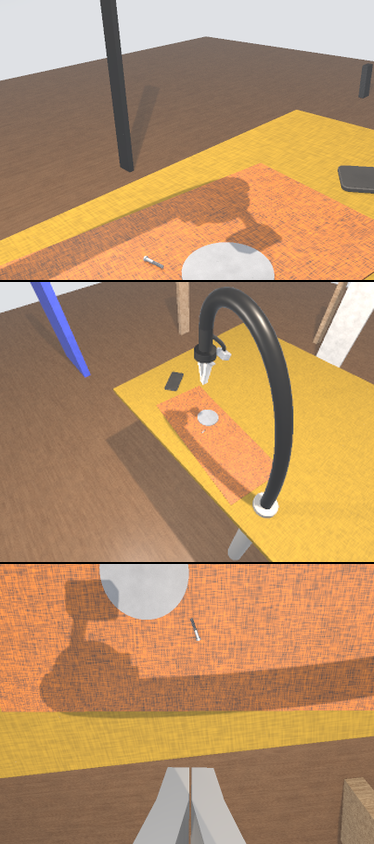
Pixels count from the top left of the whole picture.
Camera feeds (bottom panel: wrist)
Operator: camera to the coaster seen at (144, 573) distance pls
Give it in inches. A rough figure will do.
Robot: 14 inches.
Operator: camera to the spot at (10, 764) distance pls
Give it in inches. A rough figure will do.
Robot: 19 inches.
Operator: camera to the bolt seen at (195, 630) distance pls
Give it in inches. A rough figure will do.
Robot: 15 inches.
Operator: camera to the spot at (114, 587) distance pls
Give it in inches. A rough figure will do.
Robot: 14 inches.
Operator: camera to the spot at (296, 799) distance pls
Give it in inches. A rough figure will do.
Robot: 61 inches.
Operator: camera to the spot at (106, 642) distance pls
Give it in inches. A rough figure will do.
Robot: 15 inches.
